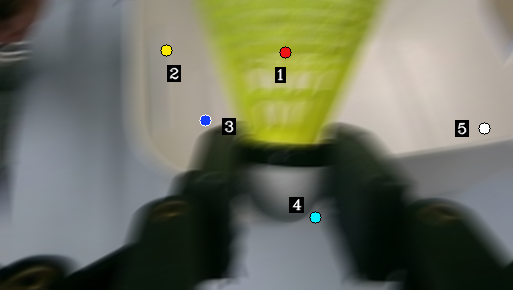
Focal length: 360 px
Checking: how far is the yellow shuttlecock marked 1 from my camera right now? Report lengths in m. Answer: 0.083 metres
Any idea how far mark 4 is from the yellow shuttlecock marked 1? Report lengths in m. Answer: 0.234 metres
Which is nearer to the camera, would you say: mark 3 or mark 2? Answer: Mark 2
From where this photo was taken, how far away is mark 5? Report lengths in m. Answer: 0.285 metres
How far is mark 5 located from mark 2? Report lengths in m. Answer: 0.254 metres
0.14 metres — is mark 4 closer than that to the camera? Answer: No
